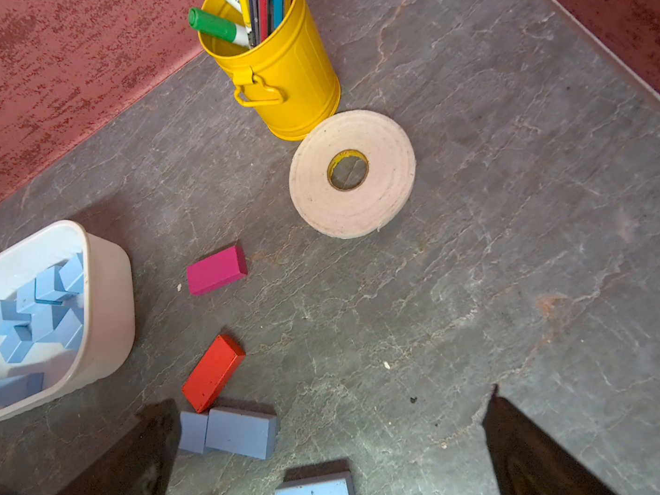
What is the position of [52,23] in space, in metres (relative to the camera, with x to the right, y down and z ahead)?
(-0.318, -0.239, 0.353)

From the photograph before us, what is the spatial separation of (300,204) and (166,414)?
0.235 m

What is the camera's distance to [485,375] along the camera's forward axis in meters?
0.237

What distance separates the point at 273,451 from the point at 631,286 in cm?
29.8

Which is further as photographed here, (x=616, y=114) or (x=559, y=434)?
(x=616, y=114)

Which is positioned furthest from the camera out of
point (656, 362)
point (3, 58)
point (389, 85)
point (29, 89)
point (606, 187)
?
point (29, 89)

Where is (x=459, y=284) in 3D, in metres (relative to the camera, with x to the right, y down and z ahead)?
(0.106, 0.028, 0.257)

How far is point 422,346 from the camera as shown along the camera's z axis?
0.836ft

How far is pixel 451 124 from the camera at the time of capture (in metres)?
0.290

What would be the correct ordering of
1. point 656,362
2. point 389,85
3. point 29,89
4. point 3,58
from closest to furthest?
1. point 656,362
2. point 389,85
3. point 3,58
4. point 29,89

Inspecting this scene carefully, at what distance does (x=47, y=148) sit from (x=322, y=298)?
501 millimetres

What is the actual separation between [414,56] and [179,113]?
300 millimetres

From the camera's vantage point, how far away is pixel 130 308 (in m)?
0.340

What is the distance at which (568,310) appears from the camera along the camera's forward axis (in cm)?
23.1

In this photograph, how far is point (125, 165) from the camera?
41.9cm

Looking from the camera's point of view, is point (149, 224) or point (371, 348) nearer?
point (371, 348)

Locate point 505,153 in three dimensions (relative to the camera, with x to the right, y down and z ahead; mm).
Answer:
(151, -75, 270)

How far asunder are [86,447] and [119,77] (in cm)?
43.1

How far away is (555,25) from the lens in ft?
0.920

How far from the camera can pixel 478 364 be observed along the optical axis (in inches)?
9.45

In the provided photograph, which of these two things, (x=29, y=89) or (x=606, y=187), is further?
(x=29, y=89)

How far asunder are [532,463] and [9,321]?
1.753 feet

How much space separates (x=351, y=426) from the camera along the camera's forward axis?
25.7 cm
